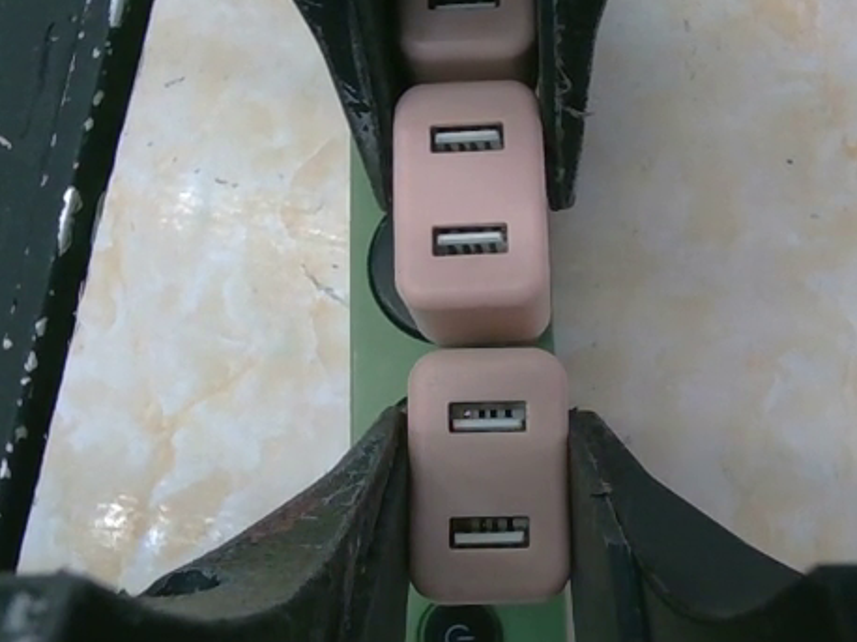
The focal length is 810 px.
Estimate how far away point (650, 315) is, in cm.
22.4
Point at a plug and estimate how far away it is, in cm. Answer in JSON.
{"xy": [489, 393], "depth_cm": 12.7}
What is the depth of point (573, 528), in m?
0.124
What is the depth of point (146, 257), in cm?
22.4
